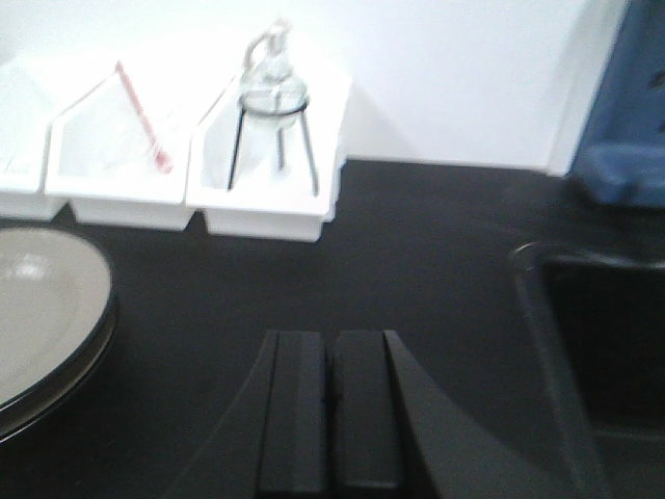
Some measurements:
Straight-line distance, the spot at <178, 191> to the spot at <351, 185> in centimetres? 23.8 cm.
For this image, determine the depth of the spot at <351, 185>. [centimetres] 69.4 cm.
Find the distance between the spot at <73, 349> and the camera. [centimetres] 37.2 cm.
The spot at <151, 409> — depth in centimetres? 41.5 cm.
